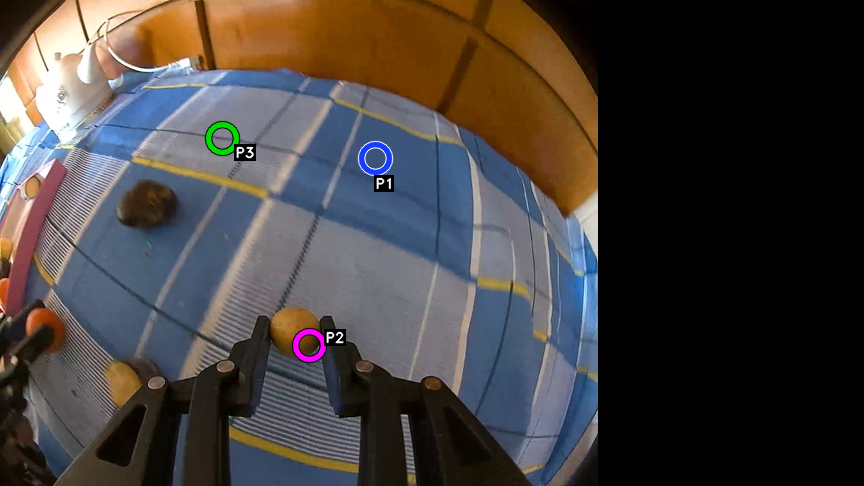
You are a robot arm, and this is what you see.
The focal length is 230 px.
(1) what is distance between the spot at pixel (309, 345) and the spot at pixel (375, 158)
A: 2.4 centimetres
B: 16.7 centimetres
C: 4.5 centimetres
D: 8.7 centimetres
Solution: B: 16.7 centimetres
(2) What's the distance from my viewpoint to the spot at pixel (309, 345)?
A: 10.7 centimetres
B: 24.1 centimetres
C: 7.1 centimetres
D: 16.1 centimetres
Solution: A: 10.7 centimetres
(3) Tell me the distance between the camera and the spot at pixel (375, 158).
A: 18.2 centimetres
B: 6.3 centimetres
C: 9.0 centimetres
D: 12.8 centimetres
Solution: A: 18.2 centimetres
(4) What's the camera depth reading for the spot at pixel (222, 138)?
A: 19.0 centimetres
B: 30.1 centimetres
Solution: A: 19.0 centimetres
